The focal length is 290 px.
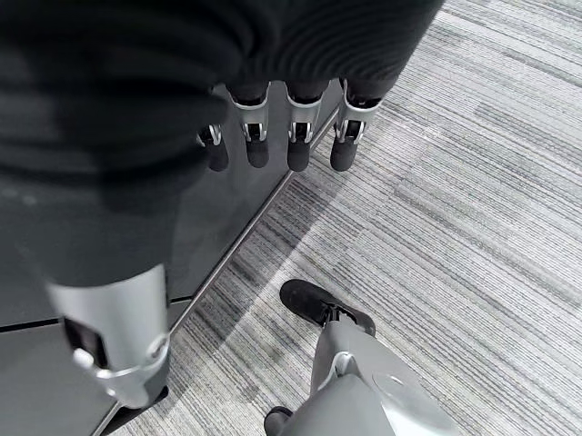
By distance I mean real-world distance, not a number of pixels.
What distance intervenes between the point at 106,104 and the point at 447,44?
0.769 metres

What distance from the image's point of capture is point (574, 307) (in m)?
0.483

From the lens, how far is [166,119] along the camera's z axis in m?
0.075

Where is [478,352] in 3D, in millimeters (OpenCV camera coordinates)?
(360, 216, 510)

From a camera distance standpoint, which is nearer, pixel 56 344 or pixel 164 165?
pixel 164 165

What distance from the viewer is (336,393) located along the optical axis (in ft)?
0.600

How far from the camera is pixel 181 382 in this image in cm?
63.2

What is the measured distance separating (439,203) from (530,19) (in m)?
0.429

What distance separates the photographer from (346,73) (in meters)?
0.090

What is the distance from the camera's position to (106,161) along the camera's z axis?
0.074 m

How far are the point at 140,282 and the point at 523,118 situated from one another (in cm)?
72.5

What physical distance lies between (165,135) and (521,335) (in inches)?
25.78

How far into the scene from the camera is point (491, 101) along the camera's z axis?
570mm

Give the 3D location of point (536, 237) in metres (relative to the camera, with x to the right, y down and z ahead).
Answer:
(0.468, 0.012, 0.516)

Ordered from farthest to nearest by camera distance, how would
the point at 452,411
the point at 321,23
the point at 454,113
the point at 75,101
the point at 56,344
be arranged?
the point at 454,113 → the point at 452,411 → the point at 56,344 → the point at 321,23 → the point at 75,101

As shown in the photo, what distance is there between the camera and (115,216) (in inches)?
3.48

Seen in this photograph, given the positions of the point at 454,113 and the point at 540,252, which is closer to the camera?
the point at 540,252

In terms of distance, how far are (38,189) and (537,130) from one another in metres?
0.748

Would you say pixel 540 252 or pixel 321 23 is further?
pixel 540 252

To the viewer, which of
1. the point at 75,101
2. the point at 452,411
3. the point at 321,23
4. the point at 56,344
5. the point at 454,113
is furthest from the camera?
the point at 454,113

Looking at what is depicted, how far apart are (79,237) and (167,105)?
0.052 m

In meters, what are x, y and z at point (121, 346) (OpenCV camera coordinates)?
(-0.072, 0.054, 0.135)

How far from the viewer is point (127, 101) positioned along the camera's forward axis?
6.7 centimetres
